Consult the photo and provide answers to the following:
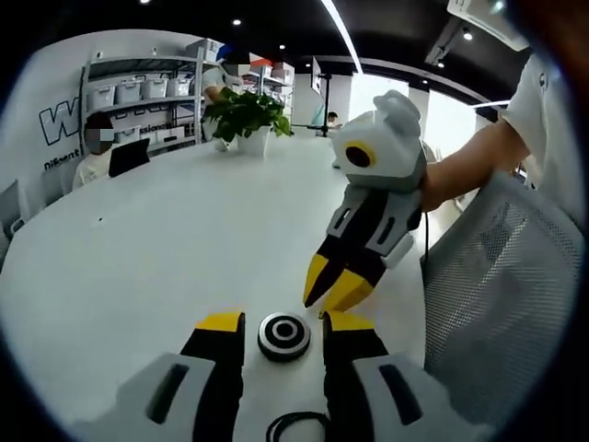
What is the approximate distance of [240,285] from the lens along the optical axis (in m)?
0.199

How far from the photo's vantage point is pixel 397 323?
0.529 feet

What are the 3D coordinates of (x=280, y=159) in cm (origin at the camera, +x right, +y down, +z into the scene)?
(-4.2, -24.9, 72.6)

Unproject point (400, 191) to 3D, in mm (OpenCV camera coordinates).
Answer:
(96, -28, 149)

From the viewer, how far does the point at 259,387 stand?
108 mm

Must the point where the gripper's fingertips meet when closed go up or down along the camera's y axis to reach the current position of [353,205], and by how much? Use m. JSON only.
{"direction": "up", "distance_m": 0.076}

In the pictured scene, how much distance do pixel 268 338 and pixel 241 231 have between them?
0.184m

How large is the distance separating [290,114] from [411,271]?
16.511ft

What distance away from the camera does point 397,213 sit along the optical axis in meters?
0.144

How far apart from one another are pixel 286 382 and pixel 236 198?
13.67 inches

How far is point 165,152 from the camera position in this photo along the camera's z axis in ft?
7.016

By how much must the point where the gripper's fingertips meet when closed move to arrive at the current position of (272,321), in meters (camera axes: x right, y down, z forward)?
(-0.019, 0.022, 0.030)

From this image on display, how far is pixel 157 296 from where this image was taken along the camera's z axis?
0.547 feet

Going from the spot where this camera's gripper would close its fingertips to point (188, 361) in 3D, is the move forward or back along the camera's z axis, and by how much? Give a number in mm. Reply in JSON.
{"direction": "back", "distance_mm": 64}

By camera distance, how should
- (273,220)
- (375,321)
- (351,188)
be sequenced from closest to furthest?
1. (375,321)
2. (351,188)
3. (273,220)

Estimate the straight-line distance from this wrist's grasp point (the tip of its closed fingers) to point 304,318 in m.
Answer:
0.064

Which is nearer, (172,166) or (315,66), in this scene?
(172,166)

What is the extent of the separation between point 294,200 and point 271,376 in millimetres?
331

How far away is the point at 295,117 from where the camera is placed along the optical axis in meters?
5.133

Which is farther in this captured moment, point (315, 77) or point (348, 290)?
point (315, 77)

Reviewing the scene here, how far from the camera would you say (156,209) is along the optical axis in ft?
1.093

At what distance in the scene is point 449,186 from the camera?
0.170 meters

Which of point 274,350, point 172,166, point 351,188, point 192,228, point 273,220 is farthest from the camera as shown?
point 172,166

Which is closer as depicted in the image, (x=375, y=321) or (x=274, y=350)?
(x=274, y=350)

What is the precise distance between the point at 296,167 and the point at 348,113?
520.1 centimetres

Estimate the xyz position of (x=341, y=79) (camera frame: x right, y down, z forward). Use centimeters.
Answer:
(145.7, -413.8, 431.3)

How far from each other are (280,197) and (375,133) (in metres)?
0.299
